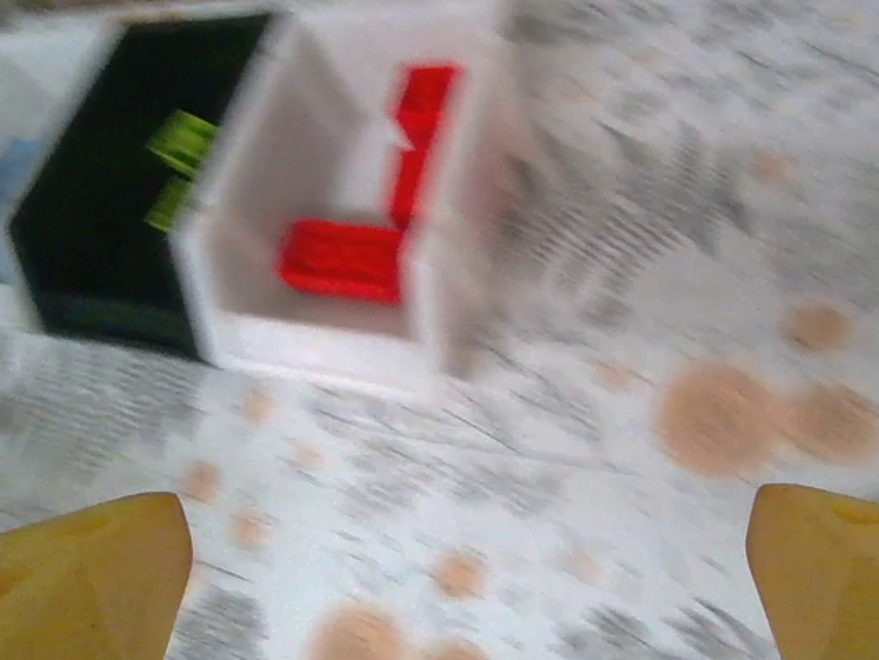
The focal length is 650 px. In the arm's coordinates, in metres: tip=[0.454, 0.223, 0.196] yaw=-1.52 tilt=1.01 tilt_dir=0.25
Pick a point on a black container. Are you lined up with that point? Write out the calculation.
Black container: at (99, 274)
Spot straight below the gripper: (612, 606)
Error right in the image ≈ -0.261 m
Error up in the image ≈ 0.175 m
Image right, in the arm's axes = (cos(yaw), sin(yaw)) = (cos(-1.52), sin(-1.52)) = (0.051, -0.999)
Image up, in the arm's axes = (-sin(yaw), cos(yaw)) = (0.999, 0.051)
Move = error right * image right + error up * image up = -0.261 * (0.051, -0.999) + 0.175 * (0.999, 0.051) = (0.162, 0.270) m
Goal = tip + move = (0.454, 0.223) + (0.162, 0.270) = (0.616, 0.493) m
Distance to move = sqrt(0.162^2 + 0.270^2) = 0.315 m
Lined up (within 0.02 m)? 0.315 >= 0.02, so no
